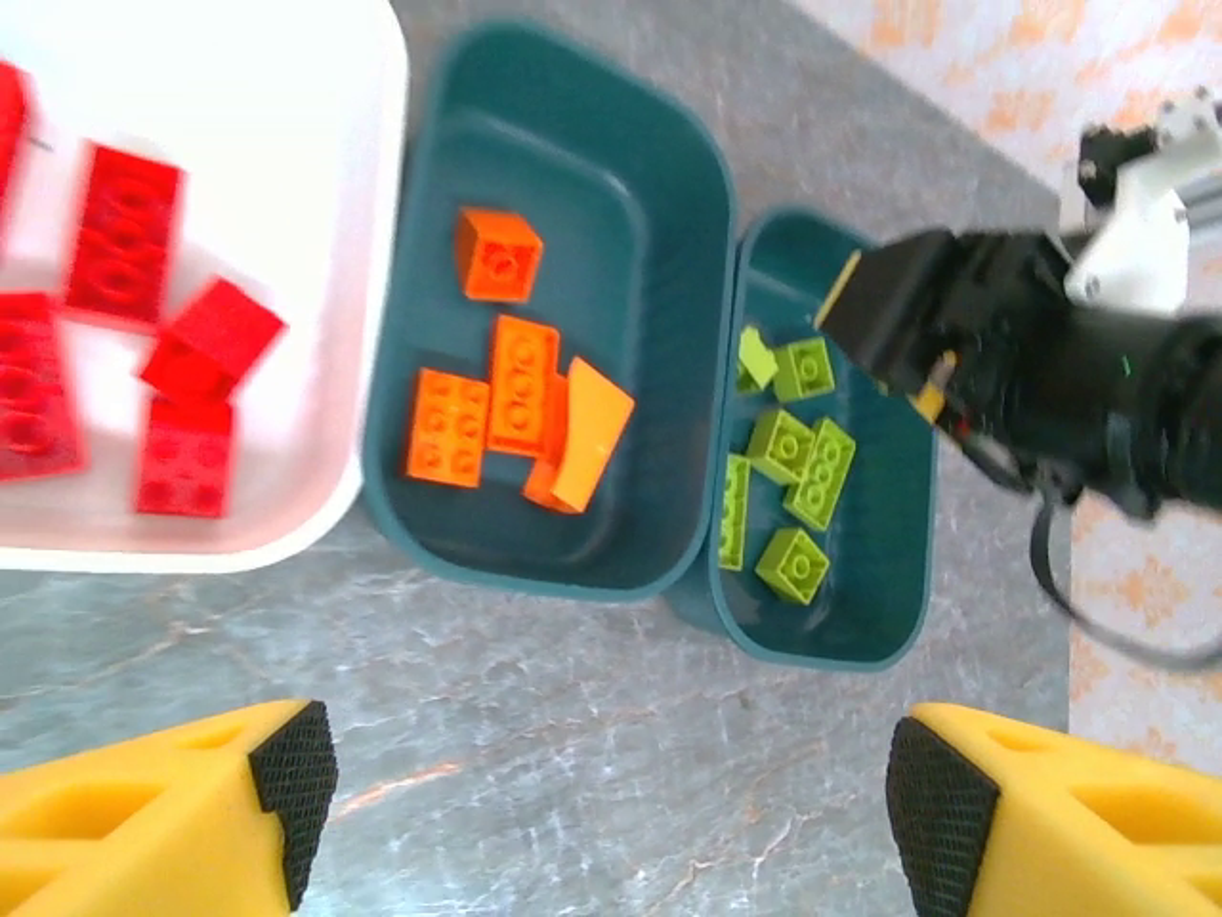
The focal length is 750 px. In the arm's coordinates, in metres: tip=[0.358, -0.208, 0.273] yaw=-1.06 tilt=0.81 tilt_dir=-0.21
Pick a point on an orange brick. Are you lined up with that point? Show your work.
Orange brick: pixel (499, 249)
Going straight down, the gripper lands at: (263, 615)
Offset right in the picture ≈ 0.090 m
Offset up in the picture ≈ 0.164 m
Picture right, in the arm's axes = (cos(yaw), sin(yaw)) = (cos(-1.06), sin(-1.06)) = (0.489, -0.872)
Picture up, in the arm's axes = (-sin(yaw), cos(yaw)) = (0.872, 0.489)
Move = offset right × picture right + offset up × picture up = 0.090 × (0.489, -0.872) + 0.164 × (0.872, 0.489) = (0.187, 0.002) m
New position = tip + move = (0.358, -0.208) + (0.187, 0.002) = (0.545, -0.206) m
Length of the move = √(0.187² + 0.002²) = 0.187 m
Lined up (within 0.02 m)? 0.187 ≥ 0.02, so no
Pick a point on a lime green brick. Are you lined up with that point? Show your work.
Lime green brick: pixel (791, 564)
Going straight down, the gripper lands at: (263, 615)
Offset right in the picture ≈ 0.278 m
Offset up in the picture ≈ 0.015 m
Picture right, in the arm's axes = (cos(yaw), sin(yaw)) = (cos(-1.06), sin(-1.06)) = (0.489, -0.872)
Picture up, in the arm's axes = (-sin(yaw), cos(yaw)) = (0.872, 0.489)
Move = offset right × picture right + offset up × picture up = 0.278 × (0.489, -0.872) + 0.015 × (0.872, 0.489) = (0.149, -0.235) m
New position = tip + move = (0.358, -0.208) + (0.149, -0.235) = (0.507, -0.443) m
Length of the move = √(0.149² + (-0.235)²) = 0.278 m
Lined up (within 0.02 m)? 0.278 ≥ 0.02, so no
